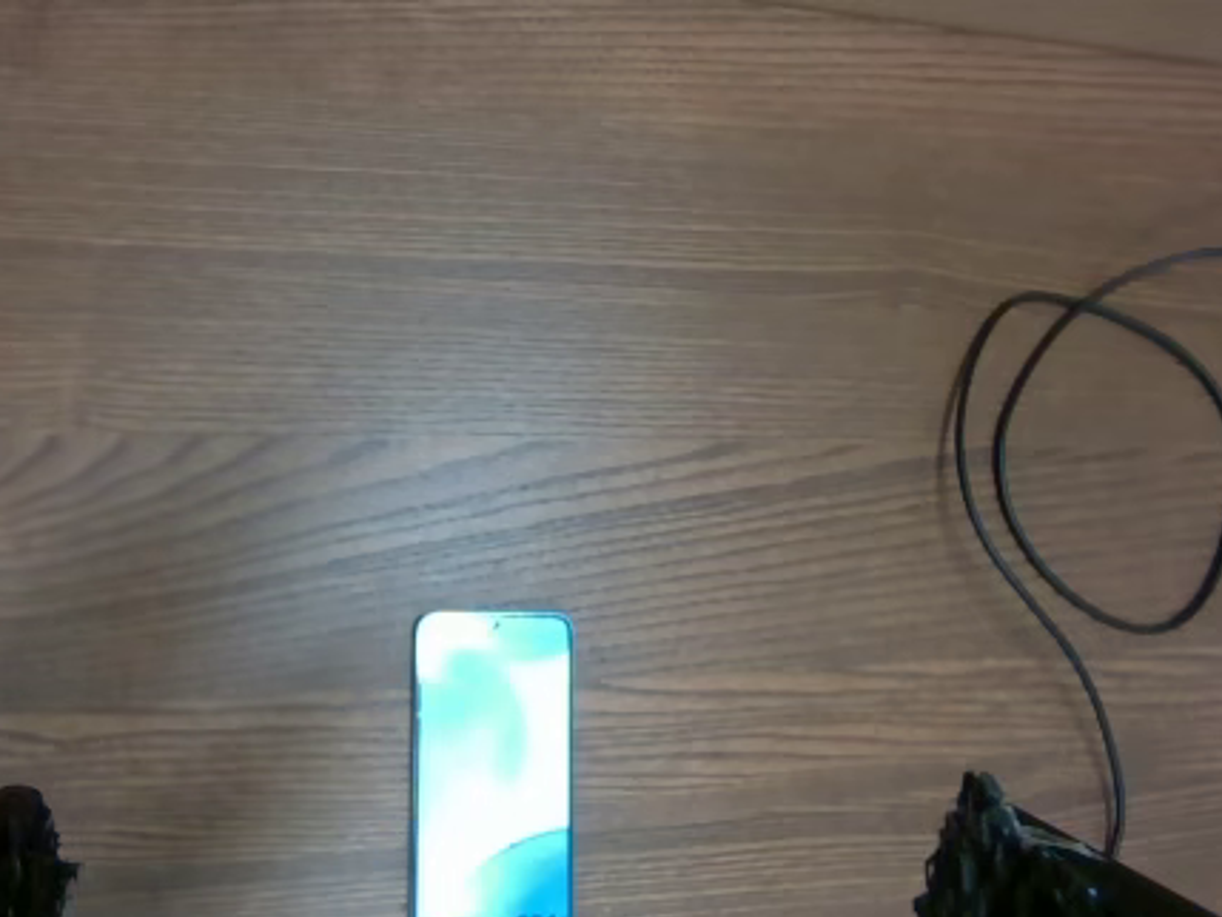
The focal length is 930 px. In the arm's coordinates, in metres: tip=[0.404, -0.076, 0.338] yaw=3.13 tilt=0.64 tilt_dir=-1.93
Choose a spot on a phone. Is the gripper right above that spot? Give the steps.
Phone: pixel (494, 656)
Spot straight below the gripper: (321, 686)
Gap right in the image ≈ 0.079 m
Gap up in the image ≈ 0.014 m
Image right, in the arm's axes = (cos(yaw), sin(yaw)) = (cos(3.13), sin(3.13)) = (-1.000, 0.012)
Image up, in the arm's axes = (-sin(yaw), cos(yaw)) = (-0.012, -1.000)
Move = gap right × image right + gap up × image up = 0.079 × (-1.000, 0.012) + 0.014 × (-0.012, -1.000) = (-0.079, -0.013) m
Target = tip + move = (0.404, -0.076) + (-0.079, -0.013) = (0.325, -0.089) m
Length of the move = √((-0.079)² + (-0.013)²) = 0.080 m
Lined up (within 0.02 m)? 0.080 ≥ 0.02, so no
